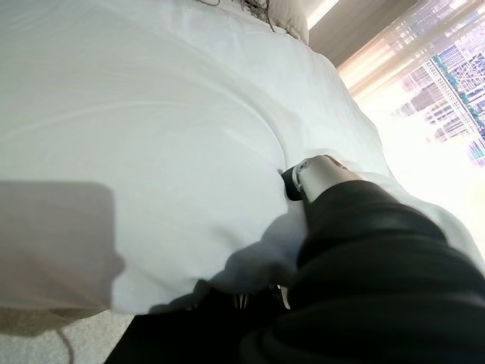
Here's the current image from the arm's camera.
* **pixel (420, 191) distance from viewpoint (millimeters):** 2350
